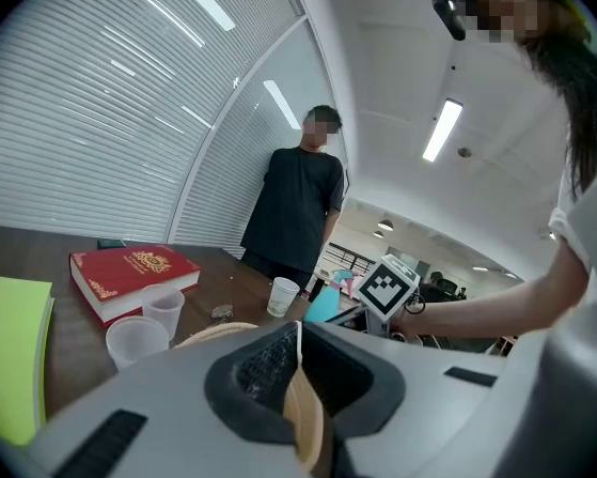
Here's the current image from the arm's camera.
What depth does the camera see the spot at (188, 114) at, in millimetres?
486 mm.
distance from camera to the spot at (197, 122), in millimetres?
533 mm.
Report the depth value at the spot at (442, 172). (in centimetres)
251 cm.
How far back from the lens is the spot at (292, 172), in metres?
0.81 m.
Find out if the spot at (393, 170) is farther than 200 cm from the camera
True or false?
True.
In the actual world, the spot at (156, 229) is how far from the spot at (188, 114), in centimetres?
49 cm.
